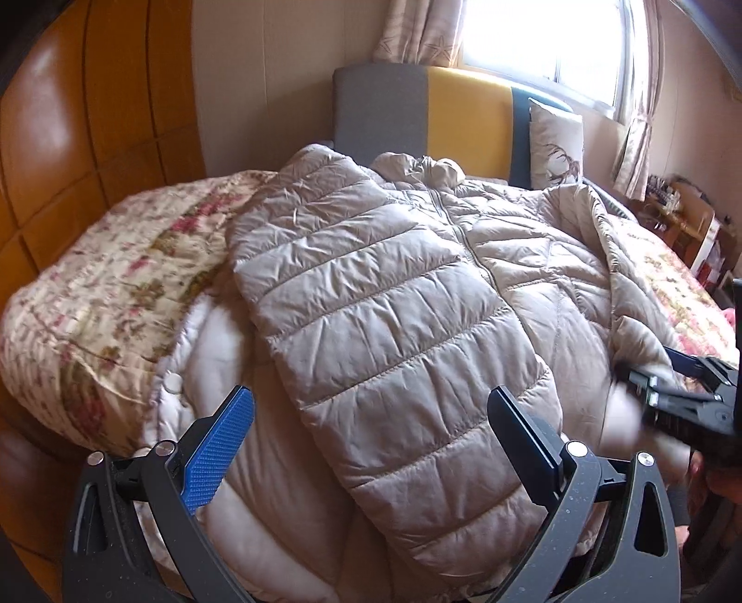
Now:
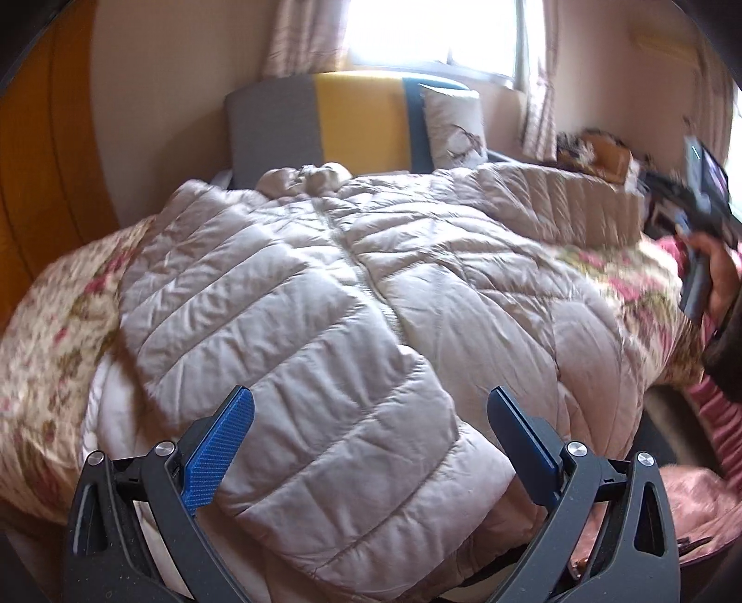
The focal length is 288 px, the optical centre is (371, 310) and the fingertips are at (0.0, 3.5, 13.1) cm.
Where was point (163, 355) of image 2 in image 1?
[296, 311]
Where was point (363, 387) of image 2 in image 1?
[503, 383]
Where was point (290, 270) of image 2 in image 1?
[442, 259]
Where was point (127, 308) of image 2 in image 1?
[245, 254]
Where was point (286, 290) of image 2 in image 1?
[440, 278]
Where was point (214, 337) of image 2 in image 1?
[361, 306]
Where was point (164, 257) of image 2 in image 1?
[291, 212]
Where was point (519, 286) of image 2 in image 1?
[618, 324]
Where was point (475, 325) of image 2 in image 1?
[585, 350]
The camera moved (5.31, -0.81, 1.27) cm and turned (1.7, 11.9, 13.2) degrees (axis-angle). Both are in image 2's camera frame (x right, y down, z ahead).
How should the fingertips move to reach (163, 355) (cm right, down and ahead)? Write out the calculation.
Same point in image 1: (296, 311)
Lens distortion: too large to triangulate
Depth by eye ≈ 14.3 cm
Right of the camera ≈ -13.0 cm
Down from the camera ≈ 2.8 cm
From the fingertips = (right, down, depth) − fingertips = (-13.0, 2.8, 14.3) − (0.0, 3.5, 13.1) = (-13.0, -0.7, 1.2) cm
Would closing now pinch that exact spot? no
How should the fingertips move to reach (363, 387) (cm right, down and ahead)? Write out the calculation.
Same point in image 1: (503, 383)
Lens distortion: too large to triangulate
Depth by eye ≈ 14.0 cm
Right of the camera = (x − centre x) × depth ÷ focal length = (363 − 371) × 14.0 ÷ 288 = -0.4 cm
Down from the camera = (y − centre y) × depth ÷ focal length = (387 − 310) × 14.0 ÷ 288 = 3.7 cm
From the fingertips = (right, down, depth) − fingertips = (-0.4, 3.7, 14.0) − (0.0, 3.5, 13.1) = (-0.4, 0.2, 0.9) cm
Would closing now pinch that exact spot? maybe
